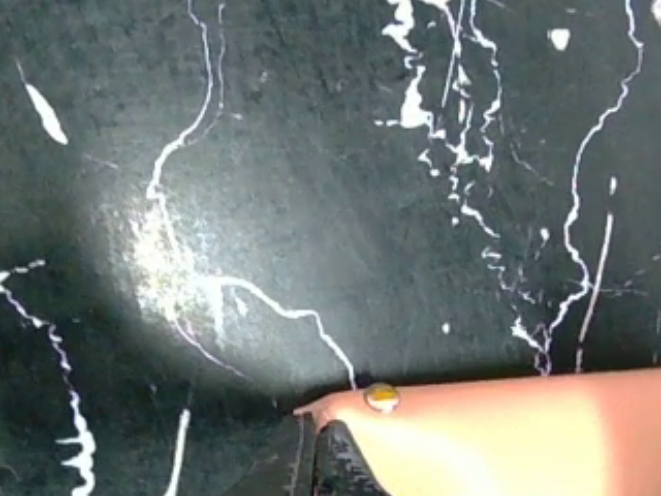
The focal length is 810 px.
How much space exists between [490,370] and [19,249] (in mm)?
97

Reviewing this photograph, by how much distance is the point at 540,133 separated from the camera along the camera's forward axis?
6.70 inches

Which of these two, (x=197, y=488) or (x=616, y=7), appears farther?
(x=616, y=7)

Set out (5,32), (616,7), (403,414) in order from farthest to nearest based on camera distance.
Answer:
(616,7) > (403,414) > (5,32)

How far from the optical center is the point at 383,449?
0.496 feet

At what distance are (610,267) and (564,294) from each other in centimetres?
1.3

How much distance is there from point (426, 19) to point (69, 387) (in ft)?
0.310

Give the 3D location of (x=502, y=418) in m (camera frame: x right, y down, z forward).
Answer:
(0.034, 0.034, 0.158)

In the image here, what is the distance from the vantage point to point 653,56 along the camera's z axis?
180mm

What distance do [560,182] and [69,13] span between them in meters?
0.102

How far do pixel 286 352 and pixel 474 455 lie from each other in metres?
0.043

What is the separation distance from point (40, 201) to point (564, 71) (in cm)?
10.7

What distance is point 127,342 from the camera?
140 millimetres

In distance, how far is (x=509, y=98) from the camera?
6.55 inches

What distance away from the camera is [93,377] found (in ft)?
0.455

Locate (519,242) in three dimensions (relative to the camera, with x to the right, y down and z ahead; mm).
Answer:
(40, -1, 170)

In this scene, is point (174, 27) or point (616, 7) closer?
point (174, 27)

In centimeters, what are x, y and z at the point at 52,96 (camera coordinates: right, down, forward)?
(-4.5, -2.4, 13.3)

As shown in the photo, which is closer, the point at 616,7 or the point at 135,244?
the point at 135,244

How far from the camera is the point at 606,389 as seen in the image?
0.545 feet

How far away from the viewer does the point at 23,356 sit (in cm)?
13.4

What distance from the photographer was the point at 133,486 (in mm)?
143

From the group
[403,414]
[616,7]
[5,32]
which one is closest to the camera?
[5,32]
